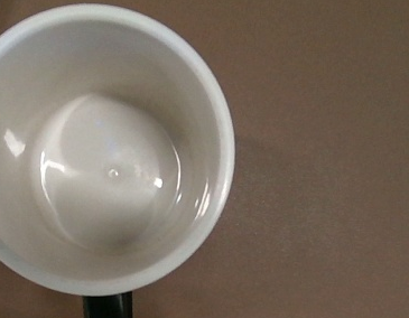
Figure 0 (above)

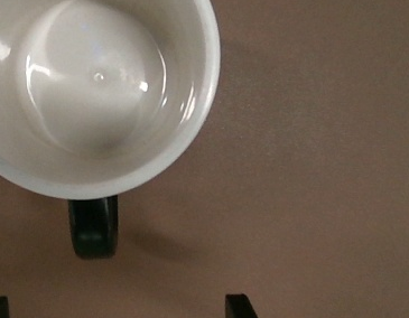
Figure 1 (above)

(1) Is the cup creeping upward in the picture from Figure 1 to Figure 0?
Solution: No
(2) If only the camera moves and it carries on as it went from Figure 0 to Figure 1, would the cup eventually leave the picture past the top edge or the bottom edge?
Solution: The top edge
